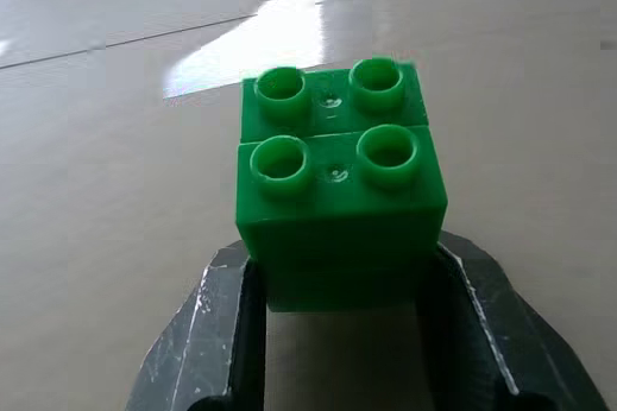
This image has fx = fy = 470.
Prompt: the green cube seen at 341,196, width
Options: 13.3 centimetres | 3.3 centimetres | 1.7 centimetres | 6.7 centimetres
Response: 3.3 centimetres

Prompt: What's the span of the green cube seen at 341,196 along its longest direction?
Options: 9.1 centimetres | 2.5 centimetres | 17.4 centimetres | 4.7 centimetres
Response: 4.7 centimetres

